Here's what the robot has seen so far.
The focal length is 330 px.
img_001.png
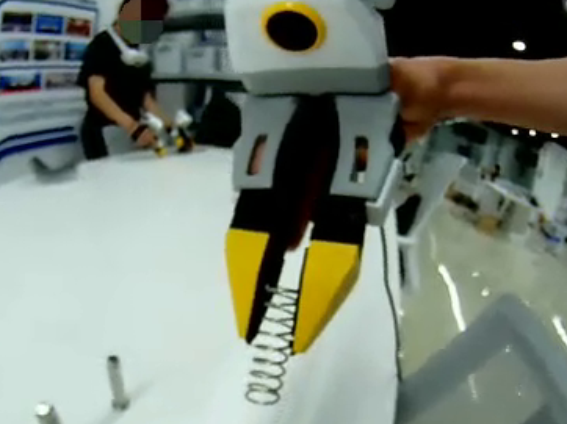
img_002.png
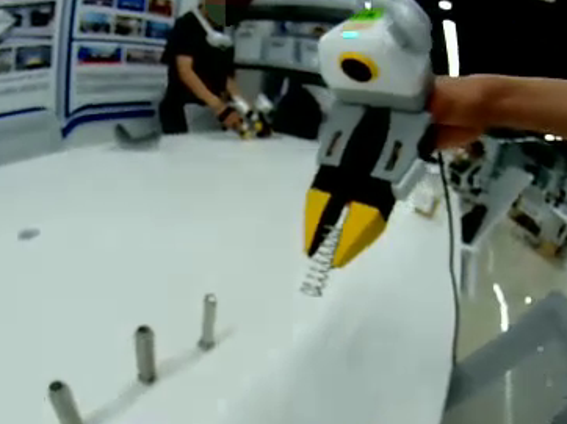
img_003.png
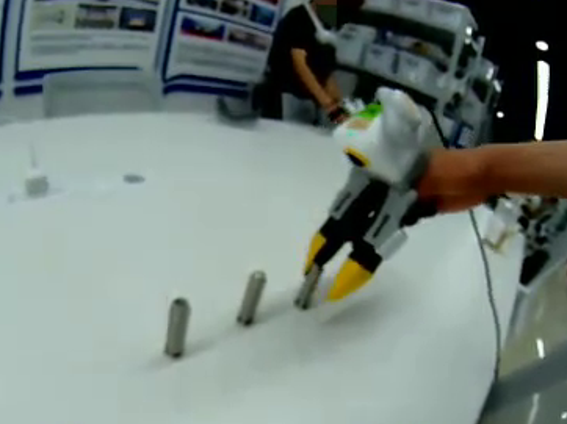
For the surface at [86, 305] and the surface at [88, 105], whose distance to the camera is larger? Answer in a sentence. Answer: Between the surface at [88, 105] and the surface at [86, 305], the one that lies farther from the camera is the surface at [88, 105].
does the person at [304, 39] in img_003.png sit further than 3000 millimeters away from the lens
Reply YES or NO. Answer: NO
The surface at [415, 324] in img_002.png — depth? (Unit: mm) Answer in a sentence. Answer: From the lens, the surface at [415, 324] in img_002.png is about 397 millimeters away.
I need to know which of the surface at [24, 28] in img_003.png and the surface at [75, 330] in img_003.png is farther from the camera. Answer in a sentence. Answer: Checking the surface at [24, 28] in img_003.png against the surface at [75, 330] in img_003.png, the farther from the camera turns out to be the surface at [24, 28] in img_003.png.
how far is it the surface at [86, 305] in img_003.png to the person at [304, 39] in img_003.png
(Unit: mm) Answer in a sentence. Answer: Measured point to point, the surface at [86, 305] in img_003.png and the person at [304, 39] in img_003.png are 1544 millimeters apart.
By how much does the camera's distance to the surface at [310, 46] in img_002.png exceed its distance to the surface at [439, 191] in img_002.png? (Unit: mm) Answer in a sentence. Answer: The depth of the surface at [310, 46] in img_002.png exceeds that of the surface at [439, 191] in img_002.png by 1507 millimeters.
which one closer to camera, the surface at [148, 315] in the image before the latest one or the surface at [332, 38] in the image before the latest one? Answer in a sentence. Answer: From the camera's viewpoint, the closer of the surface at [148, 315] in the image before the latest one and the surface at [332, 38] in the image before the latest one is the surface at [332, 38] in the image before the latest one.
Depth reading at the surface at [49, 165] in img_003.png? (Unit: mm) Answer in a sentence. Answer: The depth at the surface at [49, 165] in img_003.png is 504 millimeters.
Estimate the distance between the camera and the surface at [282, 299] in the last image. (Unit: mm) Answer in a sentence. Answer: Along the camera's viewing axis, the surface at [282, 299] in the last image is 350 millimeters out.
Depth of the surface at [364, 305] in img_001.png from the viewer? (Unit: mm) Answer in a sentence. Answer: Relative to the camera, the surface at [364, 305] in img_001.png sits at a depth of 468 millimeters.
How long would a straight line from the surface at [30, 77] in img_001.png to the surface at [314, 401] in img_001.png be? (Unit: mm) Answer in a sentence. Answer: The distance separating the surface at [30, 77] in img_001.png and the surface at [314, 401] in img_001.png is roughly 2506 millimeters.
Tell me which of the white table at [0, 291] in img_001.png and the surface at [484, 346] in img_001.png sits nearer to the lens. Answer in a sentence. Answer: Measured from the camera, the closer of the white table at [0, 291] in img_001.png and the surface at [484, 346] in img_001.png is the surface at [484, 346] in img_001.png.
